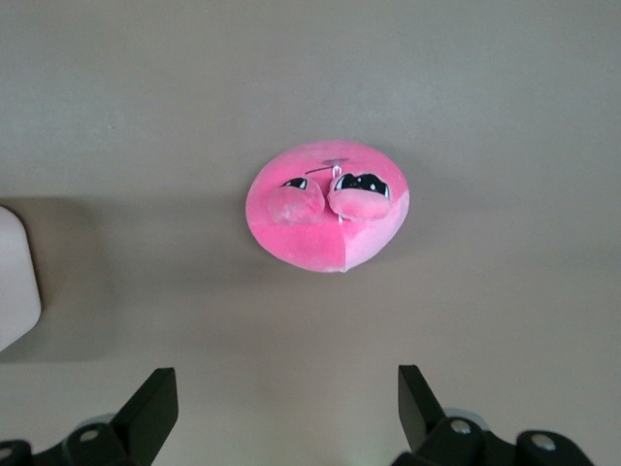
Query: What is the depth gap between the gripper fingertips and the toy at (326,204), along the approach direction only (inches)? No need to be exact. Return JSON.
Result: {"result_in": 8}
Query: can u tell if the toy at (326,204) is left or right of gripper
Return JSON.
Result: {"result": "right"}
